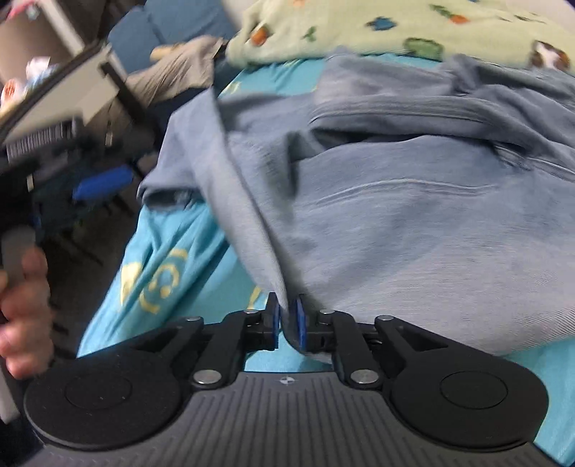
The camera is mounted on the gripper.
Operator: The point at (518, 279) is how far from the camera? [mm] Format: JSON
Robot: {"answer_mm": 113}
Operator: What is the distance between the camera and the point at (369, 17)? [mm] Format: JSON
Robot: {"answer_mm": 398}
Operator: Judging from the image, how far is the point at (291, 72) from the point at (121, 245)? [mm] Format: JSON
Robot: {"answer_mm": 1132}
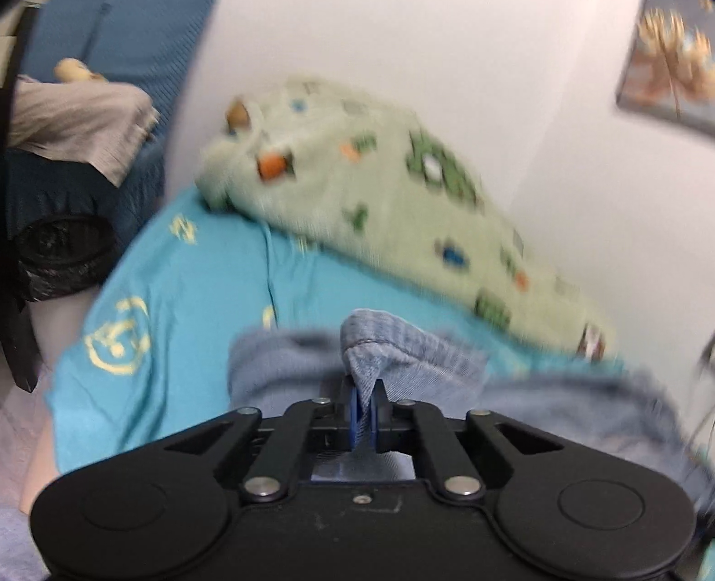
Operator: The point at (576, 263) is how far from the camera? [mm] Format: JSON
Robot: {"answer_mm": 927}
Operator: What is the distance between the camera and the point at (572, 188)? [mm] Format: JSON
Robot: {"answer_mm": 977}
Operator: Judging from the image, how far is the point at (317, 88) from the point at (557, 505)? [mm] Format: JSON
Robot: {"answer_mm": 942}
